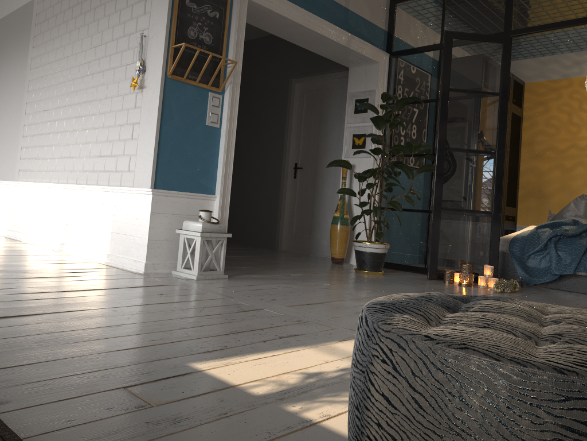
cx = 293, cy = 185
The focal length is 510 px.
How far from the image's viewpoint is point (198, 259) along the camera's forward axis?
11.4 feet

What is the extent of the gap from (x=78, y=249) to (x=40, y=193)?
108 centimetres

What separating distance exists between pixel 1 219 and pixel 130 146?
2821 mm

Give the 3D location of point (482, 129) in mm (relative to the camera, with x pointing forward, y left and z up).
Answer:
(4704, -1752, 521)

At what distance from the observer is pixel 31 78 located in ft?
17.6

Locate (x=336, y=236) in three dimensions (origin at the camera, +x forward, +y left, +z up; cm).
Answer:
(537, -45, -53)

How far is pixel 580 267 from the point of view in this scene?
4490mm

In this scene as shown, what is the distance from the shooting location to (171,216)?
370 centimetres

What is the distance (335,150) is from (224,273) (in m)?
2.87

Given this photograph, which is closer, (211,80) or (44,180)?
(211,80)

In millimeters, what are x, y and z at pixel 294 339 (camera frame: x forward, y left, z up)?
(2068, -6, -624)

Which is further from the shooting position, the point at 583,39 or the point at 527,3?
the point at 583,39

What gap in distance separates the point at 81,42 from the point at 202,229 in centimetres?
231

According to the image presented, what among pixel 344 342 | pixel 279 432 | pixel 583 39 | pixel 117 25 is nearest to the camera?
pixel 279 432

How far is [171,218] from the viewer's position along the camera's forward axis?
371cm

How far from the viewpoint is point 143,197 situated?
3.66 metres

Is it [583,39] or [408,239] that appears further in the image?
[583,39]

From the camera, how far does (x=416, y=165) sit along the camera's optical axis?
5.32 m

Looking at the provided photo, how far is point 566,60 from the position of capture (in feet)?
22.6

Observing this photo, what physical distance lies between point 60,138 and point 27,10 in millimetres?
2042

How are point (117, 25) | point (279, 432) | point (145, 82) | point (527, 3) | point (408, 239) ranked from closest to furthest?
1. point (279, 432)
2. point (145, 82)
3. point (117, 25)
4. point (527, 3)
5. point (408, 239)

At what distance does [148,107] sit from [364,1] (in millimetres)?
2842

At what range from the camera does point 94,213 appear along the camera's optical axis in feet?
13.6
